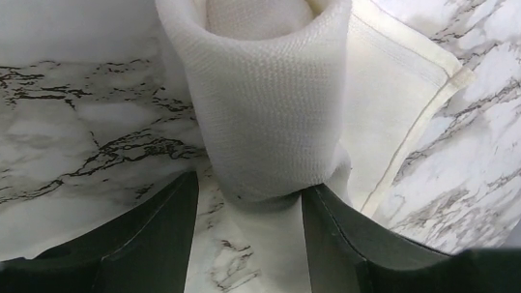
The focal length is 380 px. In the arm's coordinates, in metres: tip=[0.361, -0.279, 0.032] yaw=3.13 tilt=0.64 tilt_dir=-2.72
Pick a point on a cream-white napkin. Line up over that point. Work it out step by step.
Cream-white napkin: pixel (305, 78)
Spot straight below the gripper: (248, 181)
Gap right in the image ~ 0.004 m
Gap up in the image ~ 0.054 m
Image right, in the arm's axes = (cos(yaw), sin(yaw)) = (cos(3.13), sin(3.13)) = (-1.000, 0.012)
Image up, in the arm's axes = (-sin(yaw), cos(yaw)) = (-0.012, -1.000)
Move = gap right * image right + gap up * image up = 0.004 * (-1.000, 0.012) + 0.054 * (-0.012, -1.000) = (-0.005, -0.054) m
New position = tip + move = (0.361, -0.279) + (-0.005, -0.054) = (0.356, -0.333) m
Distance to move = sqrt((-0.005)**2 + (-0.054)**2) = 0.054 m
Already lined up (within 0.02 m)? 0.054 >= 0.02, so no
